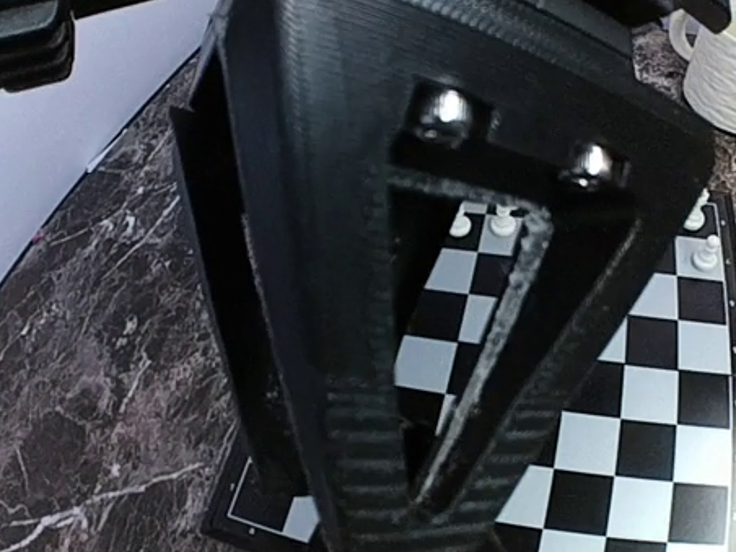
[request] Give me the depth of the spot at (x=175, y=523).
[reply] 11.6 in
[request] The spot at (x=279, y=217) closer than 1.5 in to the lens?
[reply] Nope
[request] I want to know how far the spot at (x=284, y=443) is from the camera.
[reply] 4.1 in
